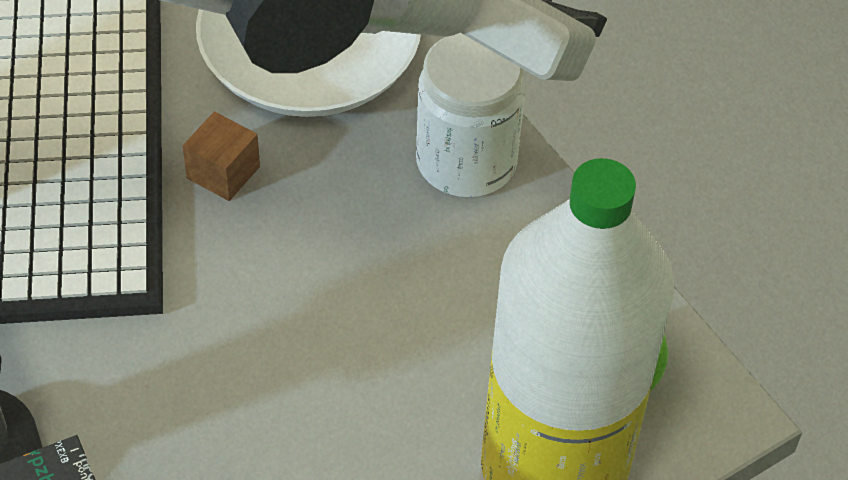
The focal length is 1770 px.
Distance of the jar at pixel column 468, row 117 from the lens?
1.15m

Looking at this photo, what's the depth of the bottle at pixel column 576, row 336?
0.87m

Determine whether the block at pixel column 221, row 156 is located at a distance greater than 0.5m from the camera. Reply YES or NO.
YES

Depth ordering question: the keyboard at pixel column 80, row 159 in front of the surface at column 641, row 273 relative to the camera? Reply YES or NO.
NO

Camera-to-surface at column 661, row 389 range?
1.13m

The surface at column 225, row 195 is how far from the camera?
1.21m

